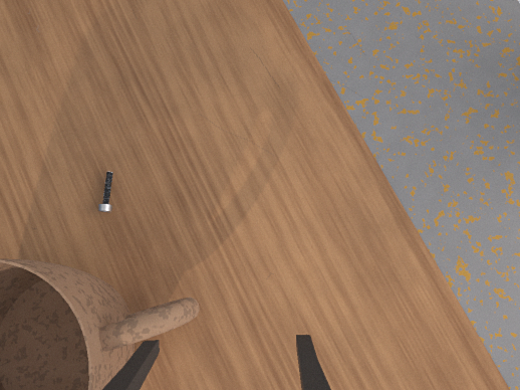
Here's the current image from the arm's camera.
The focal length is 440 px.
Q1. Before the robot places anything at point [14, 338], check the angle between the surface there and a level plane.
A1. 0°

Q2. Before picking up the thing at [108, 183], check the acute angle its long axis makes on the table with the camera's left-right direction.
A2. 87°

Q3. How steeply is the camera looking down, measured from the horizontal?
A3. 82°

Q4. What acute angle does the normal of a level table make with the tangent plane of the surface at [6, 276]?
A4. 8°

